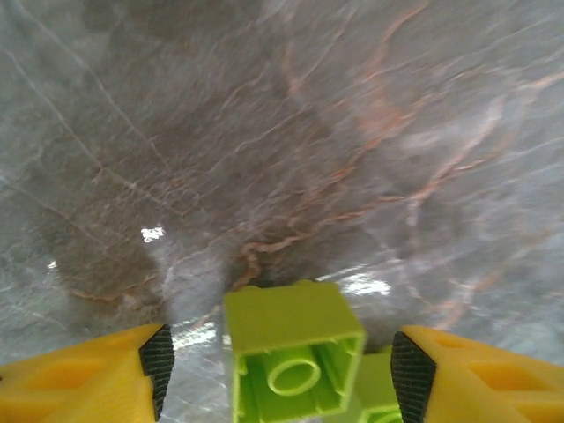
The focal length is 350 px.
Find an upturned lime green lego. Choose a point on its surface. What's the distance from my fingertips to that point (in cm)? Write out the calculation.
Where the fingertips would meet: pixel (282, 340), depth: about 9.4 cm
Upturned lime green lego: pixel (292, 353), depth: about 8.8 cm
Ahead = object depth - fingertip depth = 8.8 - 9.4 = -0.6 cm
Right of the fingertips: about 0.2 cm
Down from the fingertips: about 0.1 cm
Distance = sqrt(ahead^2 + right^2 + down^2) = sqrt((-0.6)^2 + 0.2^2 + 0.1^2) = 0.6 cm
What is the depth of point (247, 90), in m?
0.07
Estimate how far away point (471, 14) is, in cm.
7.5
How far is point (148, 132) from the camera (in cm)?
7.0
